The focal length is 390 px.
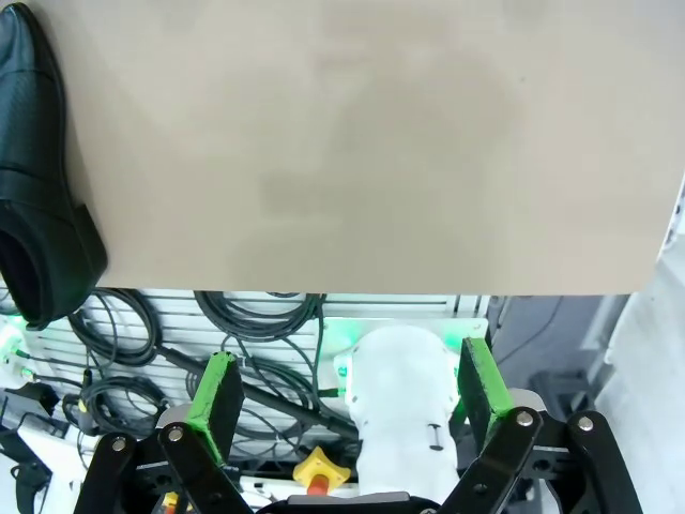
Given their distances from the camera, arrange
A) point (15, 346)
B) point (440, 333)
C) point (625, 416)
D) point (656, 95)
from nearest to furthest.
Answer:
1. point (656, 95)
2. point (440, 333)
3. point (15, 346)
4. point (625, 416)

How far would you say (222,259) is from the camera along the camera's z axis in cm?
31.3

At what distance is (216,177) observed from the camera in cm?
27.5

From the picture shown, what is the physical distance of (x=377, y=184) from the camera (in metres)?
0.273

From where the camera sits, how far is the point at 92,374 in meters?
0.618

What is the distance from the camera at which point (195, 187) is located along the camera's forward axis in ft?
0.916

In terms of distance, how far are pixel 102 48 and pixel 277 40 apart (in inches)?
5.47

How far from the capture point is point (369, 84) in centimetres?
23.5

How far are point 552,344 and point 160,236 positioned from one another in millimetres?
1724

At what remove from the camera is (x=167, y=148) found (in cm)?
26.2

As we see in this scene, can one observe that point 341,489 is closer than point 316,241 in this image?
No

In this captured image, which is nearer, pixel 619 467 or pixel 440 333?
pixel 619 467

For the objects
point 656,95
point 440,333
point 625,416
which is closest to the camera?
point 656,95

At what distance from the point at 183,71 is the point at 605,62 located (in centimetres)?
30.3

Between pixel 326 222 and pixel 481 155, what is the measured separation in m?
0.124

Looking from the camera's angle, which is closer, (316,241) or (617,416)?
(316,241)

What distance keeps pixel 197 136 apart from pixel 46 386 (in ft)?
2.625

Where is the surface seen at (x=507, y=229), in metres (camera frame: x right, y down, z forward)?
(0.129, -0.030, 0.287)

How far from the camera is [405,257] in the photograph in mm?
305

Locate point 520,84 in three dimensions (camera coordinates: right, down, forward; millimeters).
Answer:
(121, -126, 226)

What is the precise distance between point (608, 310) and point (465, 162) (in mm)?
1651

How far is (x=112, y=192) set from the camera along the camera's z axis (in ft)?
0.926

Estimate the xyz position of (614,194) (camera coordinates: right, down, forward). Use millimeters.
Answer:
(224, -61, 262)
